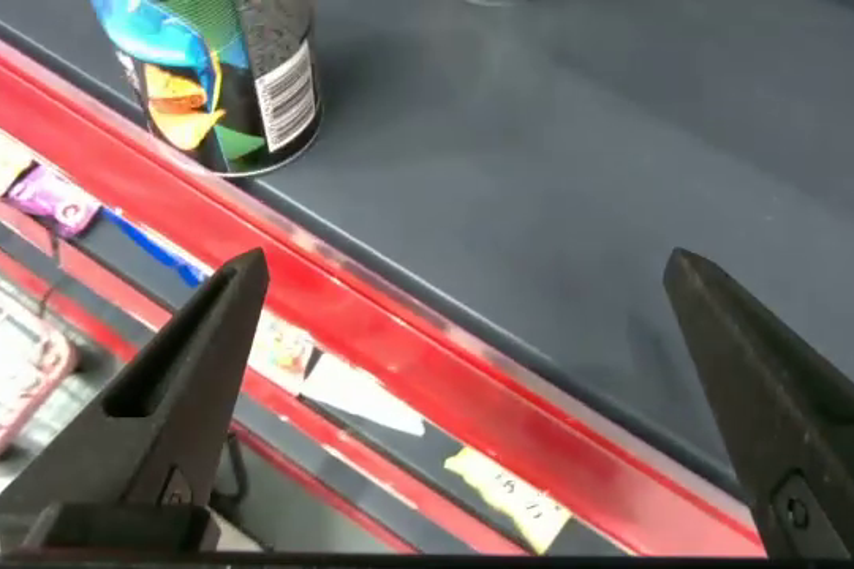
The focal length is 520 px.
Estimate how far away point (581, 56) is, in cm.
25.0
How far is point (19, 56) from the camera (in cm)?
22.5
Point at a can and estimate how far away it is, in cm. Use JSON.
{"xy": [212, 54], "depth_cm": 14.9}
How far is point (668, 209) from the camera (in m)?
0.219
